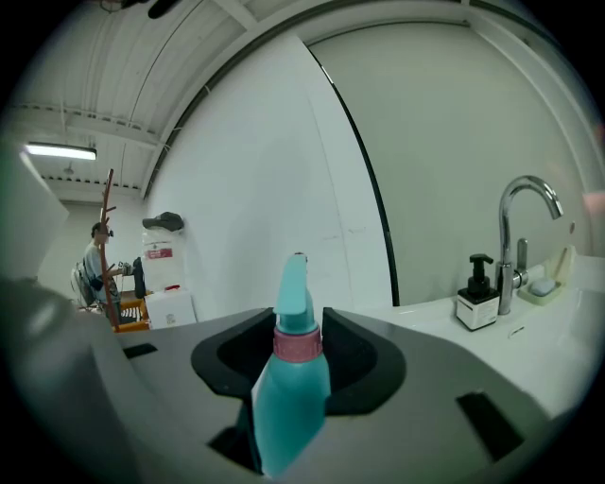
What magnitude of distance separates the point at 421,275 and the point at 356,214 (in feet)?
0.911

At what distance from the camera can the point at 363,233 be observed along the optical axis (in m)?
0.322

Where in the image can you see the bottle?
[293,388]

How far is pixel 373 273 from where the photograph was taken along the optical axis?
0.309 meters

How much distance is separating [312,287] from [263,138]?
562mm

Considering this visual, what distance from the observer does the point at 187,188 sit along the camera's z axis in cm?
79.3

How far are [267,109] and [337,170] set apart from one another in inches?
18.20

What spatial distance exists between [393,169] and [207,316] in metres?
1.093

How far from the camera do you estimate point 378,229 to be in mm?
307

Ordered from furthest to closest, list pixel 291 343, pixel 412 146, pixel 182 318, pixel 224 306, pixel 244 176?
pixel 182 318 > pixel 224 306 > pixel 244 176 > pixel 412 146 > pixel 291 343

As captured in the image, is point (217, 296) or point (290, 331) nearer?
point (290, 331)

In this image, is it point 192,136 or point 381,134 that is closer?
point 381,134

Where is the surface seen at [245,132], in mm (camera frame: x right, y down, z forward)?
(-261, -479, 529)

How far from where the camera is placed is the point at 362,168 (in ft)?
1.057

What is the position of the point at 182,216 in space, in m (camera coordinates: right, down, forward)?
(-0.835, -0.160, 0.811)

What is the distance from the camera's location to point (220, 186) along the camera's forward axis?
58.8 centimetres

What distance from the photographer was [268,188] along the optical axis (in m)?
0.452

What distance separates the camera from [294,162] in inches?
16.11
